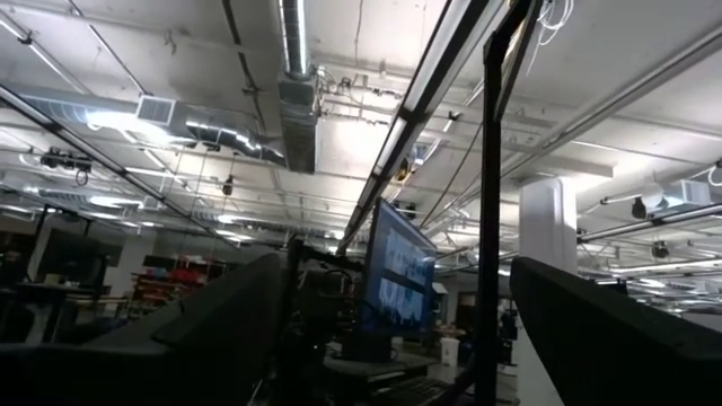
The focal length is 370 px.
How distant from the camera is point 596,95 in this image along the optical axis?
7.841 feet

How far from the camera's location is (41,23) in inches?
92.14

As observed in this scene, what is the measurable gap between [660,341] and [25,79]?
161.25 inches

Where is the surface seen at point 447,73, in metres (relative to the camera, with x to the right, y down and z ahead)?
(0.334, -0.534, 1.467)

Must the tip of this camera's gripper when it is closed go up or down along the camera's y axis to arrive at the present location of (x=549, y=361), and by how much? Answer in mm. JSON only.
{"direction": "down", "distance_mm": 20}

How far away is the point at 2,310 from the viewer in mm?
2649

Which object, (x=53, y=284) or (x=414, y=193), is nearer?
(x=53, y=284)

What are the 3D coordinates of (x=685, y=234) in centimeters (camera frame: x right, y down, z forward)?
(369.3, 32.0, 415.4)

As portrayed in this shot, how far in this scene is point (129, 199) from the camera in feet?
14.245

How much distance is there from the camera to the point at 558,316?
8.5 cm

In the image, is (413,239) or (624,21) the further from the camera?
(624,21)

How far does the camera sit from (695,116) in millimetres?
2508

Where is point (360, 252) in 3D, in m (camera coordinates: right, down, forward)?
(-0.046, 0.535, 4.274)

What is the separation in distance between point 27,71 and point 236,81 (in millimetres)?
1651

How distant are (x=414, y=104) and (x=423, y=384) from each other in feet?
3.995

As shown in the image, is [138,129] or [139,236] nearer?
[138,129]

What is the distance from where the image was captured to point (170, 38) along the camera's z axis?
2.361 metres

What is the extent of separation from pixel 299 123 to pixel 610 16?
199.0 cm

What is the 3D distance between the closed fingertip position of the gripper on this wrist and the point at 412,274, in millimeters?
1150

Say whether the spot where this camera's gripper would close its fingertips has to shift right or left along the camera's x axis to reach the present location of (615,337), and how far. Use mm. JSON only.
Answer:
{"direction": "right", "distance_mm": 38}

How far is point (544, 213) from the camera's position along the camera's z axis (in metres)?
3.359

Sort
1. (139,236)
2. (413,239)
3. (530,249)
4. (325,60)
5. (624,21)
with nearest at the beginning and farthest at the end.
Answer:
(413,239)
(624,21)
(325,60)
(530,249)
(139,236)

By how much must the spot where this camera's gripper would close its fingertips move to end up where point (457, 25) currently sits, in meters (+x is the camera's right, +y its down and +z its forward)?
(0.316, -0.653, 1.162)

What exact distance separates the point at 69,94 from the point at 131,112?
1.554ft

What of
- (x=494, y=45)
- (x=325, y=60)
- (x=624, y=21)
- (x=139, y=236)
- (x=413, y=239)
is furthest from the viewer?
(x=139, y=236)

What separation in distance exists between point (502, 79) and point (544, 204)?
2.887 meters

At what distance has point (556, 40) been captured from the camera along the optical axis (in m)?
2.032
